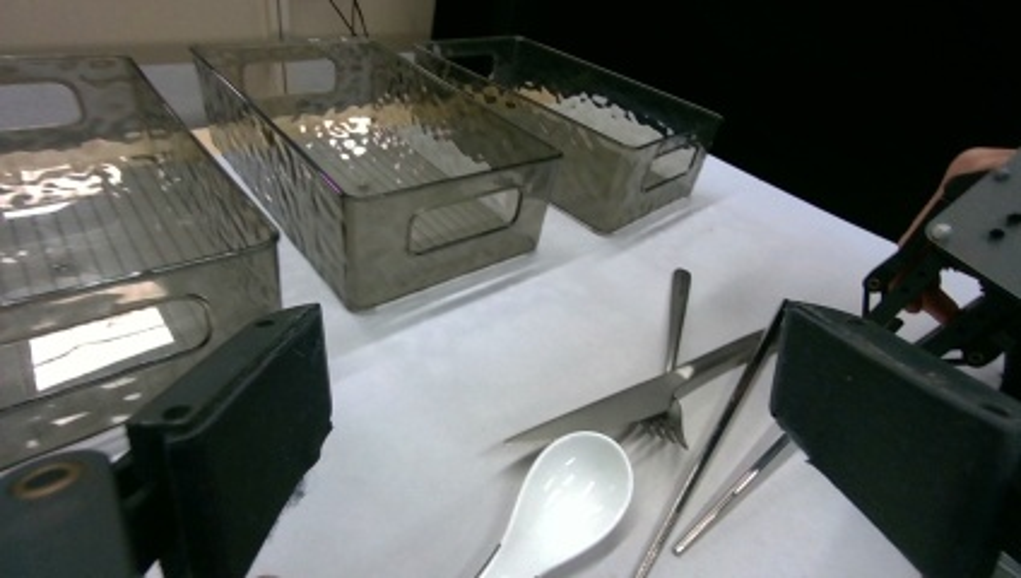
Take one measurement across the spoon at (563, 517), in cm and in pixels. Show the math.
True size ≈ 4.0 cm
Edge pixels: (519, 495), (603, 537)
Size in the image = √((603 - 519)² + (537 - 495)²) = 94 px
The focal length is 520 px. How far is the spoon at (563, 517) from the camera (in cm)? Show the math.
Distance from the camera = focal length × true size / size in the image = 520 × 4.0 / 94 = 22.1 cm
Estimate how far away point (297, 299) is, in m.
0.305
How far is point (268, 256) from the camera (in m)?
0.222
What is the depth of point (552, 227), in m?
0.418
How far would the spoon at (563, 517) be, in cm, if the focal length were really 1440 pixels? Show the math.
Distance from the camera = focal length × true size / size in the image = 1440 × 4.0 / 94 = 61.3 cm
